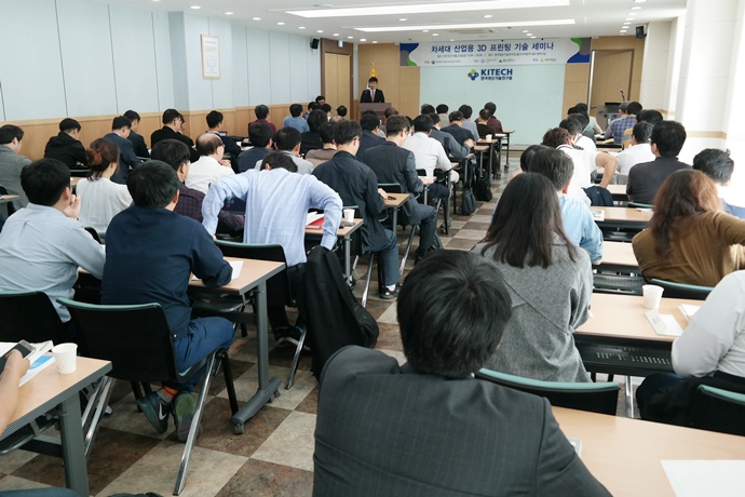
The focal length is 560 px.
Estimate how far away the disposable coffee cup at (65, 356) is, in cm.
182.7
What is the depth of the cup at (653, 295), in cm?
218.7
